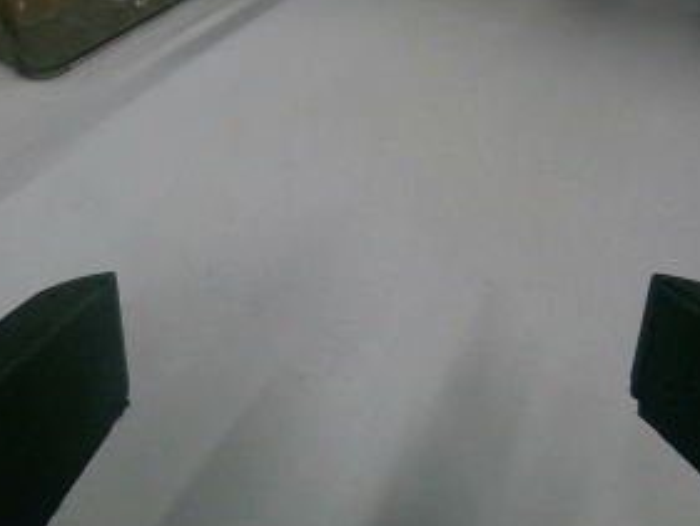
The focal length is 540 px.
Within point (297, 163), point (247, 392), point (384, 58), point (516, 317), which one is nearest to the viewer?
point (247, 392)

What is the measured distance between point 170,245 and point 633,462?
138mm

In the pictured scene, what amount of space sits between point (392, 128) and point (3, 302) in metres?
0.14

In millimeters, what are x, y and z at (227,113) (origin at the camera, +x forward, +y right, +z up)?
(195, -45, 55)

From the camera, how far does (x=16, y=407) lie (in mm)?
62

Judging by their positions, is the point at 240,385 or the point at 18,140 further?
the point at 18,140

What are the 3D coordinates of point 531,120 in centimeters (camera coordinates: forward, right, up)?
(22.1, 7.4, 5.8)

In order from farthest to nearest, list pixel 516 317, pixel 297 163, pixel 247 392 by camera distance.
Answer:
1. pixel 297 163
2. pixel 516 317
3. pixel 247 392

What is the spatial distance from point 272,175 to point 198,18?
9.9 cm

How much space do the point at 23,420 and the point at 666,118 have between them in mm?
259

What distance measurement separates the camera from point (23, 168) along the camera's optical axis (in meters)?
0.17

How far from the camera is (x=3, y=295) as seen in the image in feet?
0.46

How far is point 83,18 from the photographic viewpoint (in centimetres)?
19.0

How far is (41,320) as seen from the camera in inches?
2.76

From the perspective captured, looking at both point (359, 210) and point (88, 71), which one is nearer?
point (359, 210)

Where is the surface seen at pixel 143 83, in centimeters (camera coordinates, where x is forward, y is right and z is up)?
(19.8, -7.7, 6.7)

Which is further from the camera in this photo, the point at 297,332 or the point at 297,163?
the point at 297,163

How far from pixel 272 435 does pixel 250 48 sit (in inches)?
6.35

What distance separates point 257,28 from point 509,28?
12.3 centimetres

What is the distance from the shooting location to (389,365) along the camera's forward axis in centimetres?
14.5

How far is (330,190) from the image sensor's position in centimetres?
18.0

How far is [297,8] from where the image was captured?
24.6 centimetres

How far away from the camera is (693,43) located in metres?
0.28
